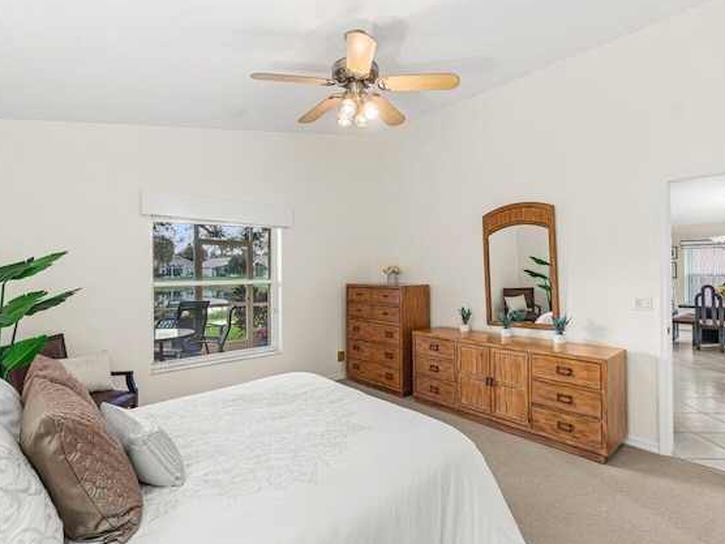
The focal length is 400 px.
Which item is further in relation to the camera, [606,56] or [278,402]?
[606,56]

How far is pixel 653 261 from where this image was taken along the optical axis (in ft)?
9.94

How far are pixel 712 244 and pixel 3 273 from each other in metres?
11.6

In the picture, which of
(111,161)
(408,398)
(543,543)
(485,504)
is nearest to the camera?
(485,504)

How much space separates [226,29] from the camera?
93.7 inches

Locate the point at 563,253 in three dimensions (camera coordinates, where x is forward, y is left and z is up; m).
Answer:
(3.56, -1.76, 0.16)

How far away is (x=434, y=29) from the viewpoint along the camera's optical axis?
2694 mm

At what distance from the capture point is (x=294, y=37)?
101 inches

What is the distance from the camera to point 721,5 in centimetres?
271

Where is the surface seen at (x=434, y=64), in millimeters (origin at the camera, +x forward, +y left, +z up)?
(3193, -570, 1634)

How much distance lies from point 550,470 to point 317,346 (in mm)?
2781

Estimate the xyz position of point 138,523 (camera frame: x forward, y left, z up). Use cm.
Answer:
(119, 66, -75)

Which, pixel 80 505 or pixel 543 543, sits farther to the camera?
pixel 543 543

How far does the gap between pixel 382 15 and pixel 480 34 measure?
0.81 meters

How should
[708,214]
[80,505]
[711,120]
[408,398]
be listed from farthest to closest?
[708,214] > [408,398] > [711,120] > [80,505]

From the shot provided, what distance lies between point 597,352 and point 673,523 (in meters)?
1.14

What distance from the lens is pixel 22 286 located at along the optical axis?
122 inches

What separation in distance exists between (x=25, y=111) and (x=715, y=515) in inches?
205

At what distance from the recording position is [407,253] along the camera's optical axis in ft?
16.0

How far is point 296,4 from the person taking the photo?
2264 millimetres

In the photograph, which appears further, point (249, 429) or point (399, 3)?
point (399, 3)

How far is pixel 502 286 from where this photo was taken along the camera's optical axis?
398 cm

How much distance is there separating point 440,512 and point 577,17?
10.4 ft
